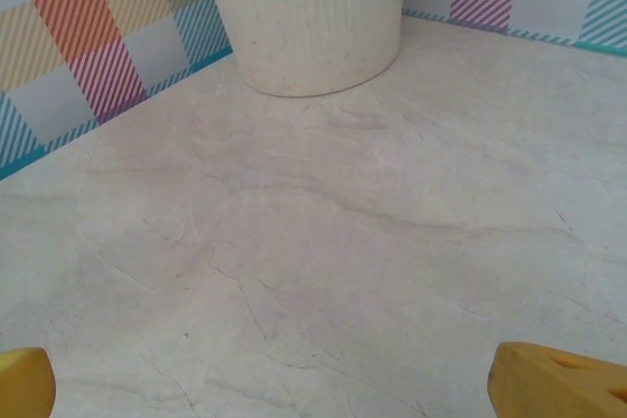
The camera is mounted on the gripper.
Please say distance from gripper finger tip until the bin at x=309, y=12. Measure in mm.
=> 444 millimetres away.
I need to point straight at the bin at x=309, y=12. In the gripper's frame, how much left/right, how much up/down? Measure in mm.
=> You'd move 45 millimetres to the right and 49 millimetres up.
